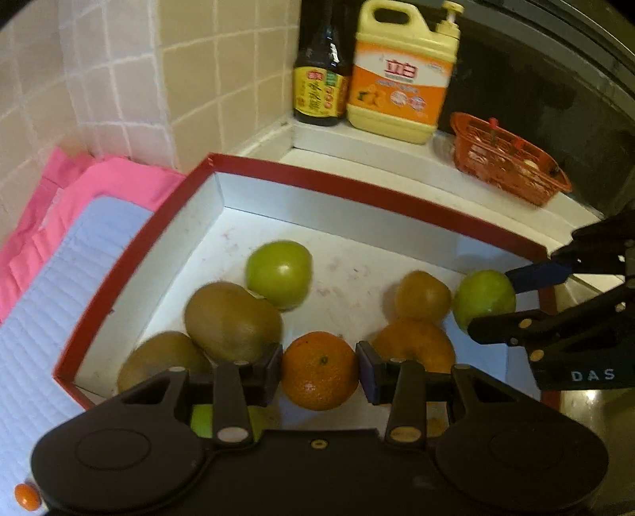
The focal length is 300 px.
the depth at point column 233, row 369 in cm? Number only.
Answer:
9.5
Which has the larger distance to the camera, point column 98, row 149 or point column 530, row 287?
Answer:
point column 98, row 149
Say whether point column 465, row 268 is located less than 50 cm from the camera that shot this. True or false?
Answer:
true
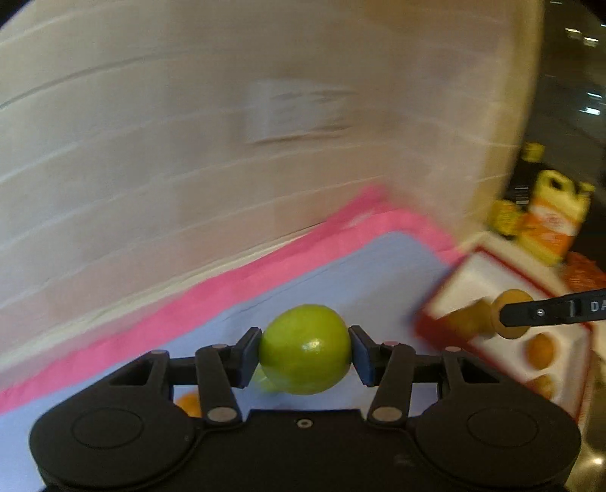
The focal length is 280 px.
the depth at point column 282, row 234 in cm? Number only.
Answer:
48.8
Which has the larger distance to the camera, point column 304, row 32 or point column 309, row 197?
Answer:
point column 309, row 197
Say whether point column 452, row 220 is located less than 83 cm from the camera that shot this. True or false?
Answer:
true
